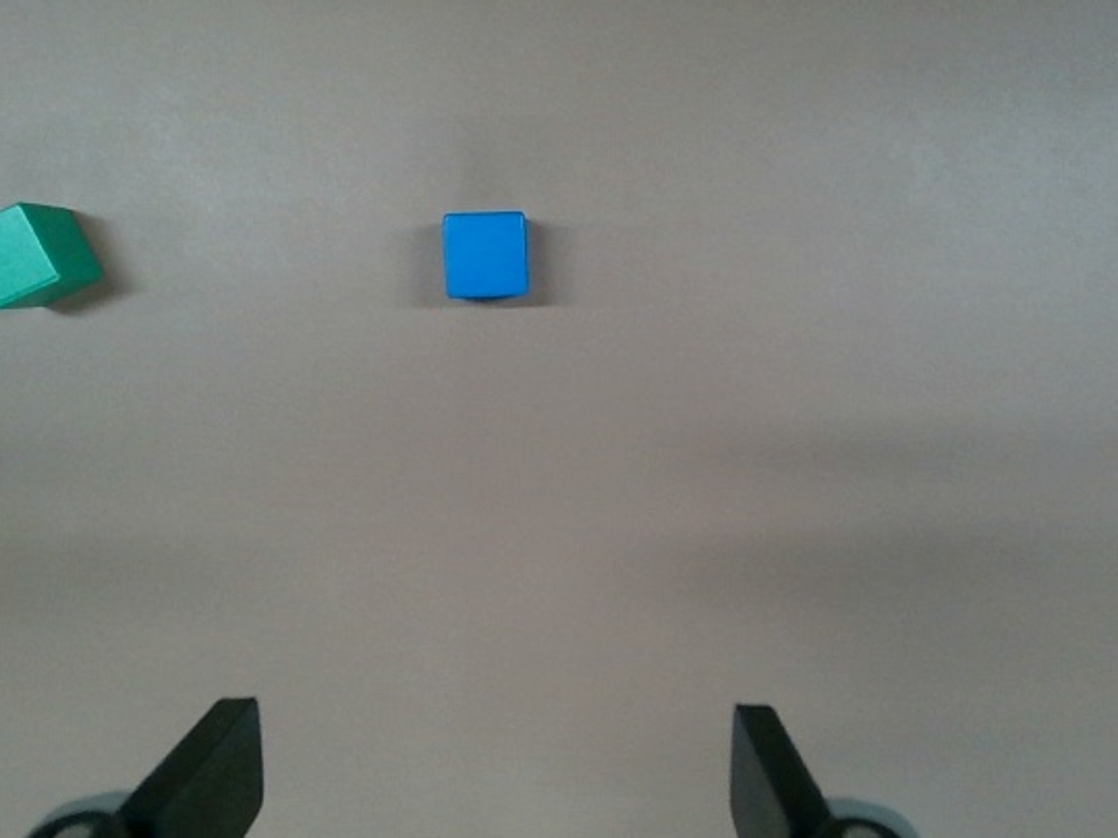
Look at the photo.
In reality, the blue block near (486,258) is 5.1cm wide.
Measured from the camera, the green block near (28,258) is 47.7cm away.
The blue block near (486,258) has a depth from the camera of 47.6cm.
